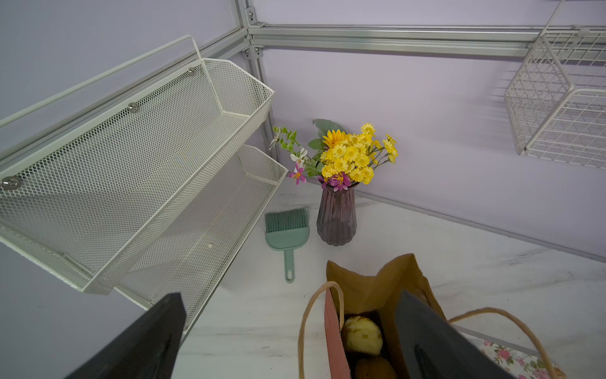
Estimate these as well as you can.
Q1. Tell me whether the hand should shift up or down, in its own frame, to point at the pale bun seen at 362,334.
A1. Move the gripper down.

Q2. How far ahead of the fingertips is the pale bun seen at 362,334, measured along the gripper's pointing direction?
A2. 5.9 in or so.

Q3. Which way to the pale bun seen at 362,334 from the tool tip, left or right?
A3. The answer is right.

